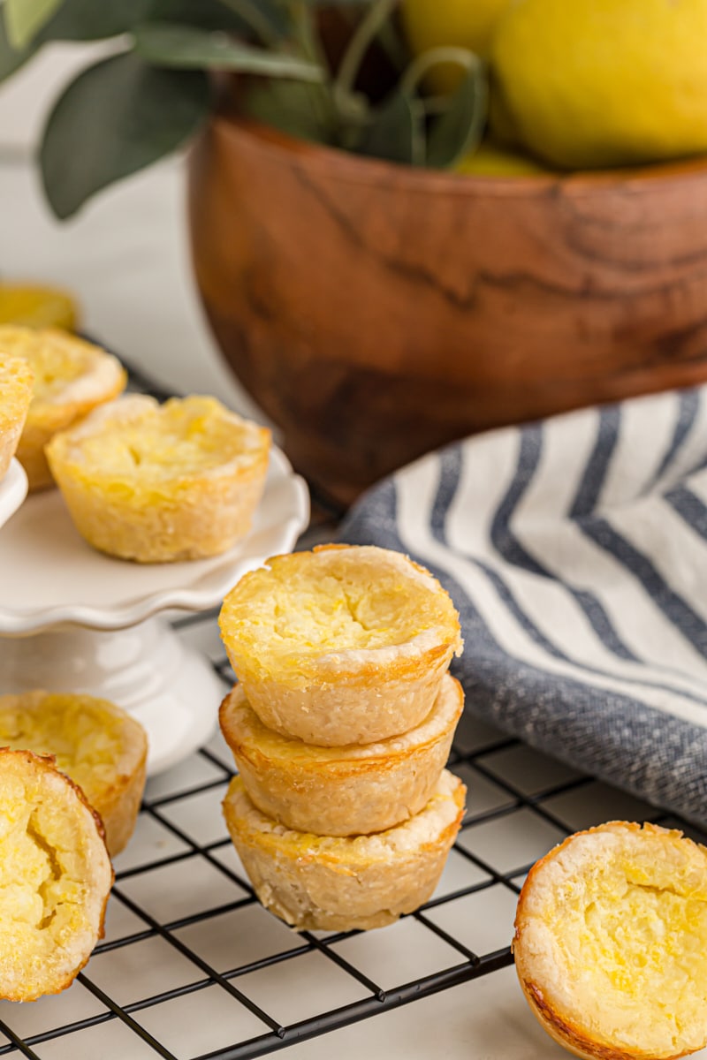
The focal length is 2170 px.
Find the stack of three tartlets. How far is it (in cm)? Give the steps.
Location: (341, 733)
Edge pixels: (338, 546), (345, 927)
Span in the image = √((345 − 338)² + (927 − 546)²) = 381 px
Real span ≈ 8.3 cm
Depth = focal length × real span / span in the image = 2170 × 8.3 / 381 = 47.3 cm
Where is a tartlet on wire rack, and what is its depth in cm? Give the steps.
Location: (340, 642)
Edge pixels: (222, 636), (459, 647)
Span in the image = √((459 − 222)² + (647 − 636)²) = 237 px
Real span ≈ 5.1 cm
Depth = focal length × real span / span in the image = 2170 × 5.1 / 237 = 46.7 cm
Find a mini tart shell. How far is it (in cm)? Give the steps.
Location: (340, 769)
Edge pixels: (239, 772), (444, 763)
Span in the image = √((444 − 239)² + (772 − 763)²) = 205 px
Real span ≈ 4.5 cm
Depth = focal length × real span / span in the image = 2170 × 4.5 / 205 = 47.6 cm
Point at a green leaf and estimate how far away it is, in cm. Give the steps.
Location: (216, 52)
Edge pixels: (134, 37), (322, 73)
Span in the image = √((322 − 134)² + (73 − 37)²) = 191 px
Real span ≈ 5.6 cm
Depth = focal length × real span / span in the image = 2170 × 5.6 / 191 = 63.6 cm
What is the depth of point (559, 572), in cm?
64.0
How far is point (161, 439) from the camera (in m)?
0.549
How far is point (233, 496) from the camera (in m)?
0.520
